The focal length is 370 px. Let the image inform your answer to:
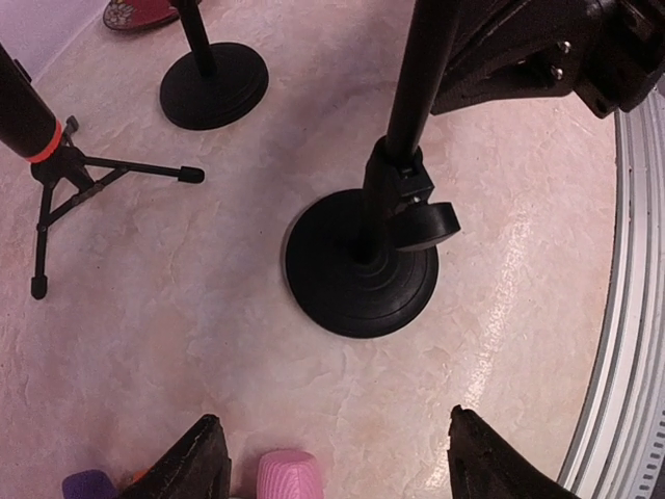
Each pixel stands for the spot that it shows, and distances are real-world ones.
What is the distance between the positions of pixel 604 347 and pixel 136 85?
526 millimetres

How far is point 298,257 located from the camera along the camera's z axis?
263 mm

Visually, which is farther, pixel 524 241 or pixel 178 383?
pixel 524 241

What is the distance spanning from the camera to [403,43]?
13.80 inches

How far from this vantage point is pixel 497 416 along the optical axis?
0.781 ft

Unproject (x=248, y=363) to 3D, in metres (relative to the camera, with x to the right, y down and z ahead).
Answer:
(-0.060, 0.081, 0.249)

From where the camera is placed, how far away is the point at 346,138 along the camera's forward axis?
1.009ft

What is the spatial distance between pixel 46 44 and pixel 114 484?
54.3 centimetres

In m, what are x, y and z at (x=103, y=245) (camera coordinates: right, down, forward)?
(-0.198, -0.004, 0.274)

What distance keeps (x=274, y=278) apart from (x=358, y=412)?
115 millimetres

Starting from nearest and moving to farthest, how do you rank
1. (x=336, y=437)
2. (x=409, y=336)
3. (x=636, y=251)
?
(x=336, y=437) < (x=409, y=336) < (x=636, y=251)

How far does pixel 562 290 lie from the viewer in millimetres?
269

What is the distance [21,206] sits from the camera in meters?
0.286

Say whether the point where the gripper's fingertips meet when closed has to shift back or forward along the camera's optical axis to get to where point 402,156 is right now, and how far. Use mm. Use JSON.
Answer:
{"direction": "forward", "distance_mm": 31}

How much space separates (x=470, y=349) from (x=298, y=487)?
15.5cm

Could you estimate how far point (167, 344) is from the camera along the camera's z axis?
25.1cm

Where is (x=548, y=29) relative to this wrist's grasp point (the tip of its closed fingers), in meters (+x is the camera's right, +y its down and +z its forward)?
(0.073, -0.127, 0.002)

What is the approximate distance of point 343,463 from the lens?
22.8 centimetres

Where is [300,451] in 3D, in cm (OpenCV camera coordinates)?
(-2.3, 14.0, 22.9)

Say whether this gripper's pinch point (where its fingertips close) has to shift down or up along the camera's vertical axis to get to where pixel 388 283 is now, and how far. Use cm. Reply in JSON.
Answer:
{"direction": "up", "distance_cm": 2.8}

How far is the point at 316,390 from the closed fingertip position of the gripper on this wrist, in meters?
0.158

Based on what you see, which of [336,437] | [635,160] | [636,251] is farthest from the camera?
[635,160]

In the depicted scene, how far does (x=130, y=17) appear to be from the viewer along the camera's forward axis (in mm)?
362

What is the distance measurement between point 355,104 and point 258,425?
281mm

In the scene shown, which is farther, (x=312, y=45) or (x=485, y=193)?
(x=312, y=45)

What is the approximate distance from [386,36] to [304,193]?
0.213 metres
